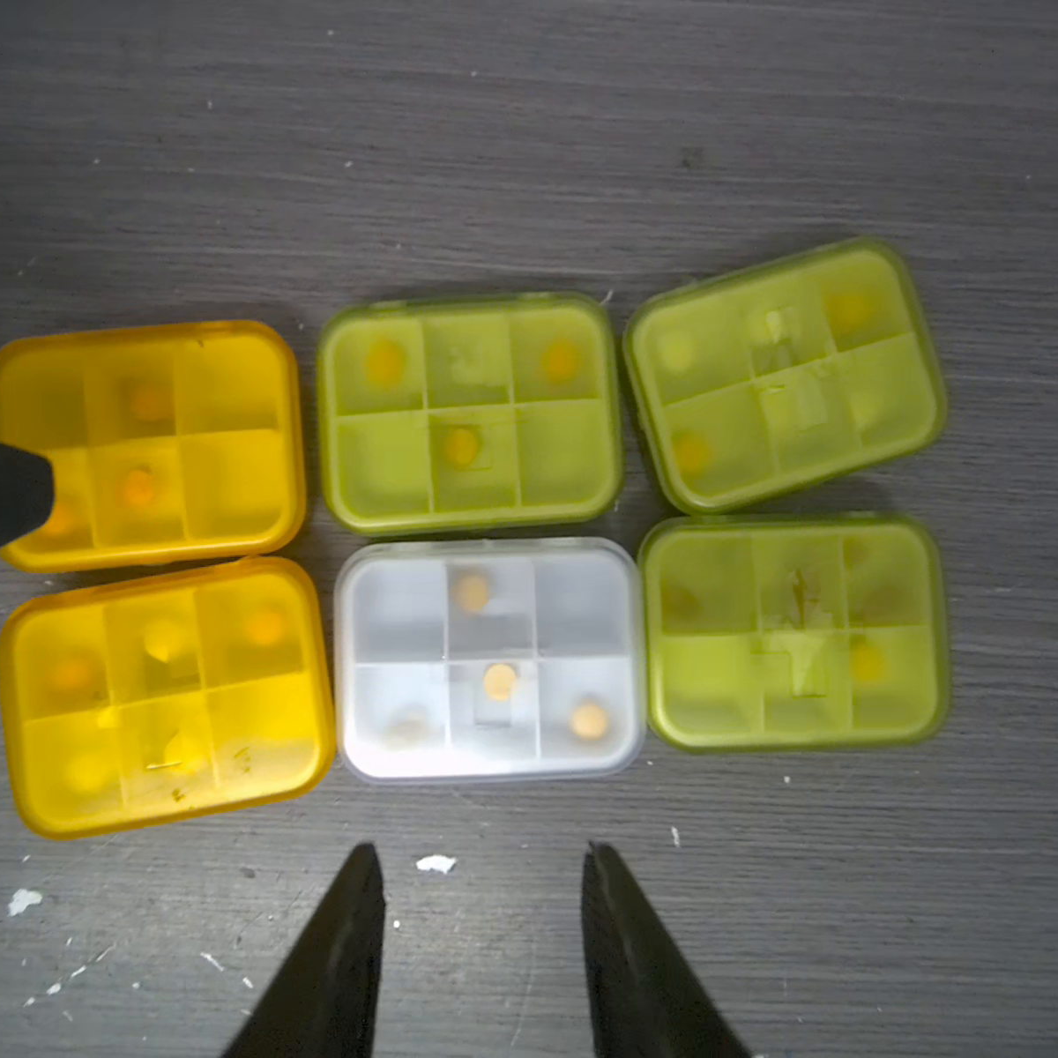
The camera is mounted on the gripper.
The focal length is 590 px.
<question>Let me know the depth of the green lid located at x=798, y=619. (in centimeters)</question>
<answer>I'd say 18.1 cm.</answer>
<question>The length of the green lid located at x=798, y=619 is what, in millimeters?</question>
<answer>My estimate is 91 mm.</answer>
